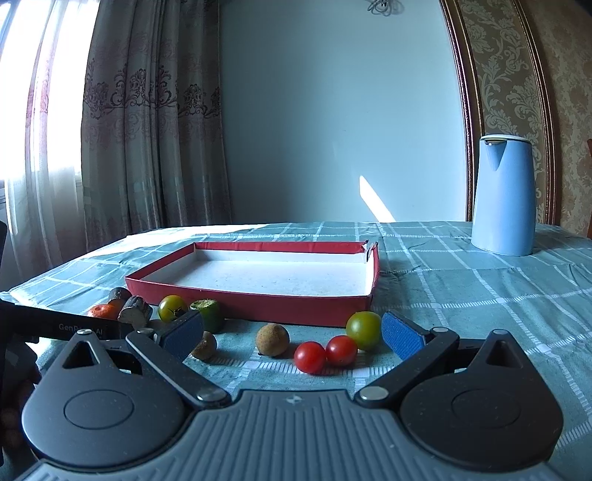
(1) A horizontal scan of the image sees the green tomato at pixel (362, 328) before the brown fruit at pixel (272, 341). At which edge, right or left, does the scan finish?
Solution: left
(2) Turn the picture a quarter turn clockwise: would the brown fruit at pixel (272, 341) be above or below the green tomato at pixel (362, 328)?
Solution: above
